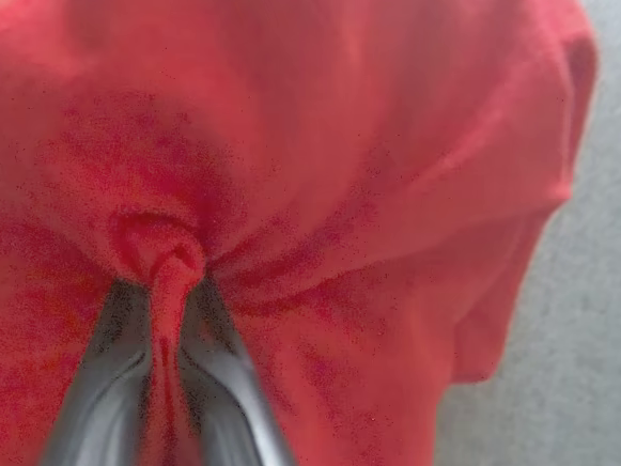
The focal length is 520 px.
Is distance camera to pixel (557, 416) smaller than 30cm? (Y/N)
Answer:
Y
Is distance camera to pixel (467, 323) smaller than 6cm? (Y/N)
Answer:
N
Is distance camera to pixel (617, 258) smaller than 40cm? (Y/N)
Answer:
Y
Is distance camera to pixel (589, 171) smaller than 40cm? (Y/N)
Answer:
Y
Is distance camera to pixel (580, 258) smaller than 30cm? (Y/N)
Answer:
Y
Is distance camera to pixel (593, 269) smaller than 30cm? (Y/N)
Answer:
Y
